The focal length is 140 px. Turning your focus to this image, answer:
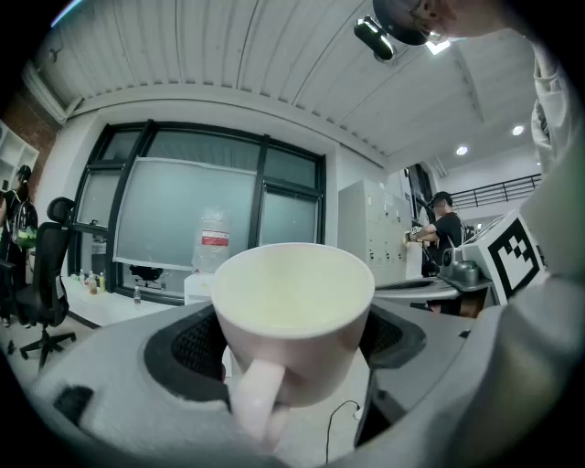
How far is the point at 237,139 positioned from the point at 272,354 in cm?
213.7

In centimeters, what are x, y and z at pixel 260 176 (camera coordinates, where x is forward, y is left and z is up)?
(153.1, 38.9, 66.9)

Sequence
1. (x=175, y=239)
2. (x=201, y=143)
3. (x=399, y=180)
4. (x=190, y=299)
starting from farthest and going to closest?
(x=399, y=180)
(x=201, y=143)
(x=175, y=239)
(x=190, y=299)

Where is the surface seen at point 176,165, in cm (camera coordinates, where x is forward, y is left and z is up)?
(120.8, 132.8, 77.7)

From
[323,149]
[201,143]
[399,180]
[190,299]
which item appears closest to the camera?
[190,299]

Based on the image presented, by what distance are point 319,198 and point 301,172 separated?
19.62 inches

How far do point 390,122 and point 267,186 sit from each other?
1961 millimetres

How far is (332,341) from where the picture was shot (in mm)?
58

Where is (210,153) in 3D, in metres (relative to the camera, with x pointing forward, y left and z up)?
(1.423, 1.023, 1.003)

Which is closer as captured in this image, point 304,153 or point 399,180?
point 304,153

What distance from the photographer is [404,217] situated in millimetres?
1487

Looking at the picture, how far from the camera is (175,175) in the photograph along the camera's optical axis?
1203mm

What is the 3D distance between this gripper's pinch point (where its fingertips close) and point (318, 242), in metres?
1.707

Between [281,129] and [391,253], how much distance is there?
1.978 metres

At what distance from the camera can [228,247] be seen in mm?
958

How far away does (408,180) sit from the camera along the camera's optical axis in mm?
2555

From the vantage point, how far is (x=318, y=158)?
1.997 m

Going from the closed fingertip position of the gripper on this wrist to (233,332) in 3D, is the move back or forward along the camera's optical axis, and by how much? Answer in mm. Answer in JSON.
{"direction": "back", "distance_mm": 46}

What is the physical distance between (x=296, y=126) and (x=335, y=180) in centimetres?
85.6

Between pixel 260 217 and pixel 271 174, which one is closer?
pixel 260 217

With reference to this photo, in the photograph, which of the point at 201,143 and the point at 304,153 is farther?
the point at 304,153

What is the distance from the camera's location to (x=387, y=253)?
127.7 centimetres

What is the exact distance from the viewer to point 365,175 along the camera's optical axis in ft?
6.280

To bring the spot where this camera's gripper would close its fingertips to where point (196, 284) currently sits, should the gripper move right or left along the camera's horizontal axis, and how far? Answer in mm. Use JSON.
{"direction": "left", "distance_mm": 615}

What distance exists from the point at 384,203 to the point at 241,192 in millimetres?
1611

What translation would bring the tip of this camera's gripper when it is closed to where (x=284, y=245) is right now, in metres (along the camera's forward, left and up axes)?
(0.001, 0.015, 0.044)

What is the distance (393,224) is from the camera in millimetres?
1370
